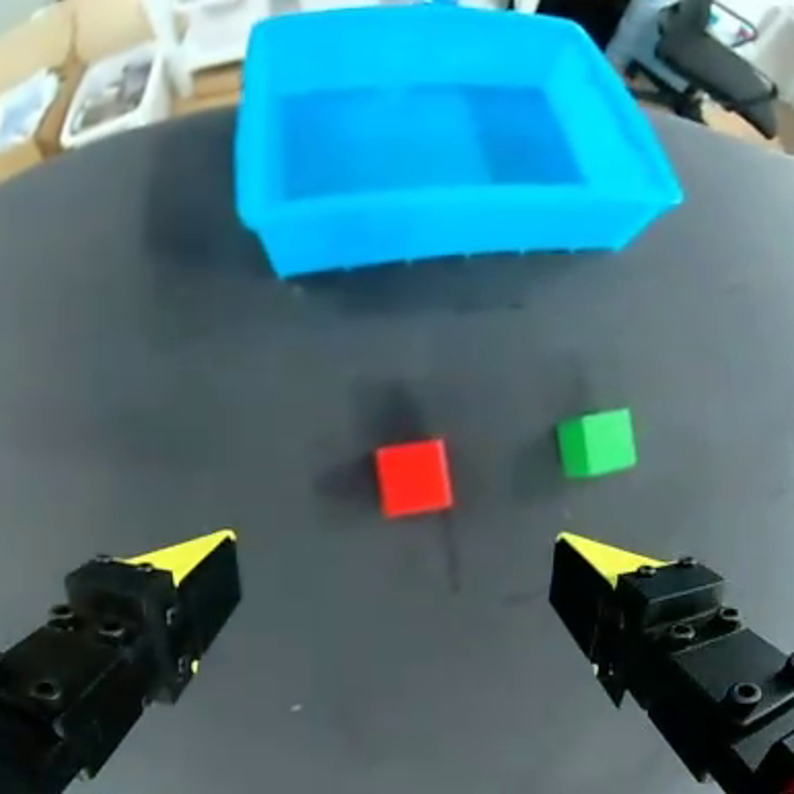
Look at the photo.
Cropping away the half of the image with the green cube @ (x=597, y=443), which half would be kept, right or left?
left
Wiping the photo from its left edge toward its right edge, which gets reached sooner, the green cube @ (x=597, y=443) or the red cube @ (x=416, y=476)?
the red cube
